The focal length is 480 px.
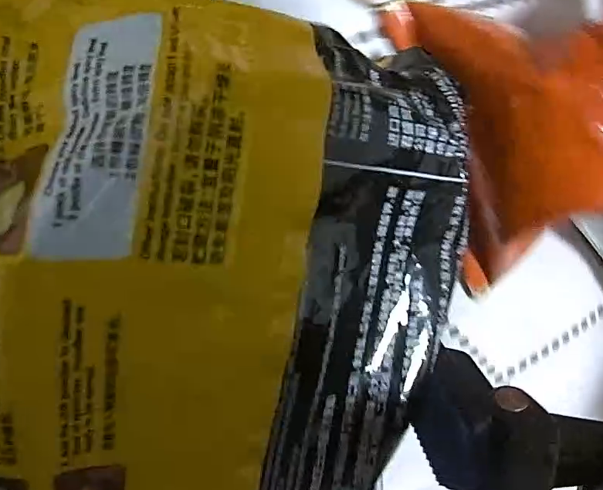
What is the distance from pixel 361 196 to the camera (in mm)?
75

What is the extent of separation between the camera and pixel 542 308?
0.157 m

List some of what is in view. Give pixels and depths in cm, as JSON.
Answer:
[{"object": "yellow-black packet", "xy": [177, 222], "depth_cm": 6.4}]

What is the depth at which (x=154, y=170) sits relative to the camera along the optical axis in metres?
0.060

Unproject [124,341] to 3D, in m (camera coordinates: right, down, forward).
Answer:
(-0.024, 0.014, 0.063)

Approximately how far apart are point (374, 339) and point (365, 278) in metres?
0.012

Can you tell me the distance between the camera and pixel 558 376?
0.533 feet

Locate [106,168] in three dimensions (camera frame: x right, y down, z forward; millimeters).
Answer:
(-25, -10, 57)

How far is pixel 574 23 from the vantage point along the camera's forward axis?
0.439 feet

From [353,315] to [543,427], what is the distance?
4.3 cm

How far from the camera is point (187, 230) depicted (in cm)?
6.5

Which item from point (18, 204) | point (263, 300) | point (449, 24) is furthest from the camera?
point (449, 24)

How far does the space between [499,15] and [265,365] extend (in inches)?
4.90

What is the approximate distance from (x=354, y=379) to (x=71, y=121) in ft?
0.207

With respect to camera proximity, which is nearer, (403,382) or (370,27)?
(403,382)

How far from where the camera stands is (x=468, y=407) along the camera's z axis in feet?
0.273

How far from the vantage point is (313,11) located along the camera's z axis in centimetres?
11.8
